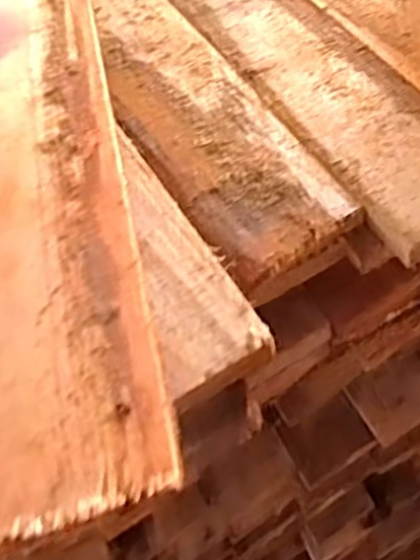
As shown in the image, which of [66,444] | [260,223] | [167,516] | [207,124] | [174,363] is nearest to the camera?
[66,444]

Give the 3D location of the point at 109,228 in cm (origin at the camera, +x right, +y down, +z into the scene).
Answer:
(-4.1, -2.3, 28.3)

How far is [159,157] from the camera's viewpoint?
32.2 cm

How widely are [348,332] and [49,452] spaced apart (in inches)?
6.27

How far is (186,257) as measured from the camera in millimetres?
288

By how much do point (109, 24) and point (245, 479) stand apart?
1.052 feet

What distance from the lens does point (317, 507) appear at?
59.7cm

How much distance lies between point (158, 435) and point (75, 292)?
2.65 inches

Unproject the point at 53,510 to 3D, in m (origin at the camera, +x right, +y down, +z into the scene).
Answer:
(-0.045, 0.066, 0.226)

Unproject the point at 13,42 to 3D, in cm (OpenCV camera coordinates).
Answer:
(-11.1, -13.3, 36.3)

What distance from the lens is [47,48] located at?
14.08 inches

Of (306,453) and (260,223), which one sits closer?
(260,223)

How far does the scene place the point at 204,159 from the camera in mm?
317

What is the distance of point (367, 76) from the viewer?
0.34 m

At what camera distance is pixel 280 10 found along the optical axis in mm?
378

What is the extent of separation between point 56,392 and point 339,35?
244 millimetres

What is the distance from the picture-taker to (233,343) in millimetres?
262

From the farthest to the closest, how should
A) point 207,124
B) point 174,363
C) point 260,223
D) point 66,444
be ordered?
1. point 207,124
2. point 260,223
3. point 174,363
4. point 66,444

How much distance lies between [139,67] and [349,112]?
0.12 metres

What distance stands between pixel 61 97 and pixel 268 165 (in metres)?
0.11

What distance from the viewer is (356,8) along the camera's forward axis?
36.9cm

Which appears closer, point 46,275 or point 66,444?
point 66,444

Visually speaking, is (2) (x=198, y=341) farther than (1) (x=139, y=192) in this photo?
No
